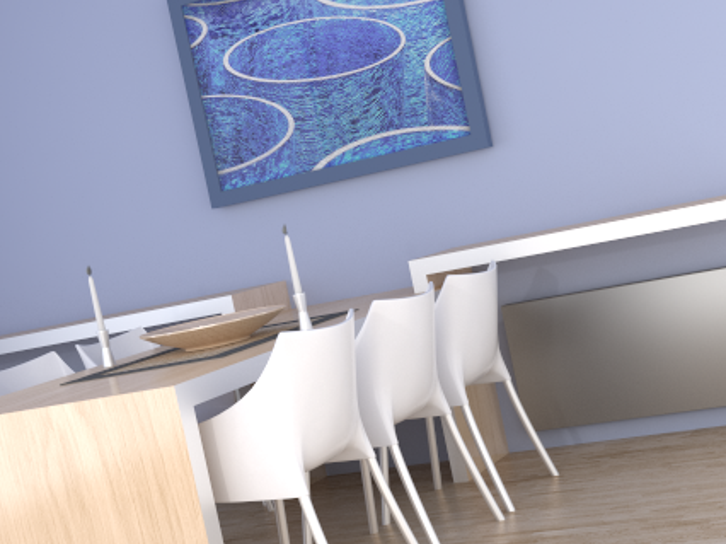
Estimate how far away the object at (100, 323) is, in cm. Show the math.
Opposite edges: (90, 266), (108, 368)
Real size ≈ 34.6 cm
Size in pixels = √((108 − 90)² + (368 − 266)²) = 104 px
Focal length ≈ 1510 px
Distance from the camera = focal length × real size ÷ size in pixels = 1510 × 34.6 ÷ 104 = 502.4 cm
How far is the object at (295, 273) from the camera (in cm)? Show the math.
Opposite edges: (284, 229), (306, 331)
Real size ≈ 32.8 cm
Size in pixels = √((306 − 284)² + (331 − 229)²) = 104 px
Distance from the camera = focal length × real size ÷ size in pixels = 1510 × 32.8 ÷ 104 = 476.2 cm
